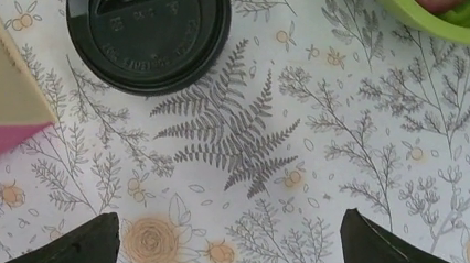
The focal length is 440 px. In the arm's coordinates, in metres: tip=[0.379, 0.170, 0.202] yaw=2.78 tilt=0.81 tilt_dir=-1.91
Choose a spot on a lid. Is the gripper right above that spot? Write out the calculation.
Lid: at (149, 6)
Spot straight below the gripper: (239, 178)
Gap right in the picture: about -0.046 m
Gap up in the picture: about 0.100 m
Picture right, in the arm's axes = (cos(yaw), sin(yaw)) = (cos(2.78), sin(2.78)) = (-0.935, 0.354)
Picture up, in the arm's axes = (-sin(yaw), cos(yaw)) = (-0.354, -0.935)
Move = gap right * picture right + gap up * picture up = -0.046 * (-0.935, 0.354) + 0.100 * (-0.354, -0.935) = (0.008, -0.110) m
Target = tip + move = (0.379, 0.170) + (0.008, -0.110) = (0.387, 0.060) m
Length of the move = sqrt(0.008^2 + (-0.110)^2) = 0.110 m
Lined up (within 0.02 m)? 0.110 >= 0.02, so no
